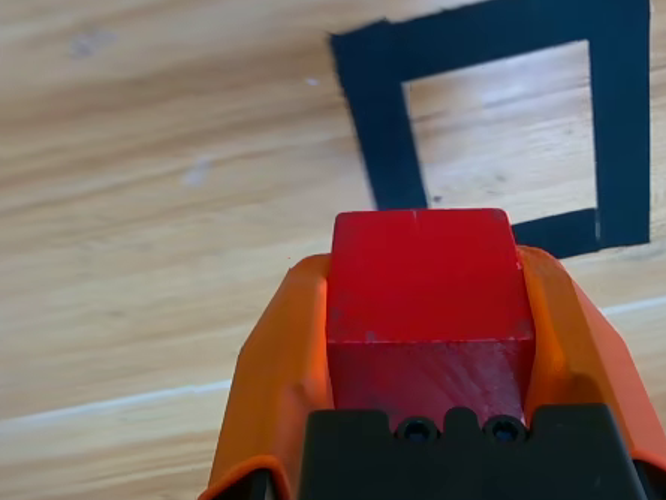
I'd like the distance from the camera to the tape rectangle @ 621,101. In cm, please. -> I'd estimate 19.4 cm.
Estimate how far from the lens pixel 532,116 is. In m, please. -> It's about 0.199 m away.
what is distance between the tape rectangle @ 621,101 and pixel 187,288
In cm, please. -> ~17.8 cm
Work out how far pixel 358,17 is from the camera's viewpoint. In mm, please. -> Maybe 187 mm.
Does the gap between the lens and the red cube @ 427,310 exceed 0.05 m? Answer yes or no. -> Yes
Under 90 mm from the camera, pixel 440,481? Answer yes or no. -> Yes
